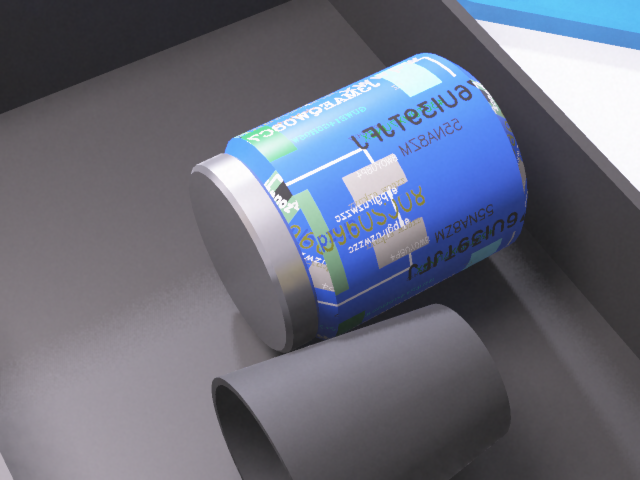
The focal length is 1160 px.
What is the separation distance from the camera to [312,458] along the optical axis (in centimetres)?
37.5

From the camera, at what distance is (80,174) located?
536 mm

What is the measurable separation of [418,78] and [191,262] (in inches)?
5.19

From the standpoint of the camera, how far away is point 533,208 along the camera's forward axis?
1.682ft

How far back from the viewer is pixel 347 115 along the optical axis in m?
0.443

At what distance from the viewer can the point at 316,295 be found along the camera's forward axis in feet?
1.417

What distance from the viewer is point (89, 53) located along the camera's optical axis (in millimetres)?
558

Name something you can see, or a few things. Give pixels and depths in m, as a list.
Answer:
- cup (367,404): 0.388 m

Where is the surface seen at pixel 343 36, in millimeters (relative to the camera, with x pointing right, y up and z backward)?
(12, 105, -594)

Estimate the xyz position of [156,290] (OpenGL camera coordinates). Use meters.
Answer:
(-0.071, -0.022, -0.500)

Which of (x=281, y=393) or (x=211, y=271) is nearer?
(x=281, y=393)

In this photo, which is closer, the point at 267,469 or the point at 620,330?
the point at 267,469

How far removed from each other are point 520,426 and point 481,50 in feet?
0.524

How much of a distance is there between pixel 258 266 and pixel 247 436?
67 mm

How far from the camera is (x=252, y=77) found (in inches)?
22.66

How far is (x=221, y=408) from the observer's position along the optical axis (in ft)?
1.416

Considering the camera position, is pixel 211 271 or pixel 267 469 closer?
pixel 267 469

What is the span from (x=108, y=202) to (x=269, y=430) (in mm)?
189
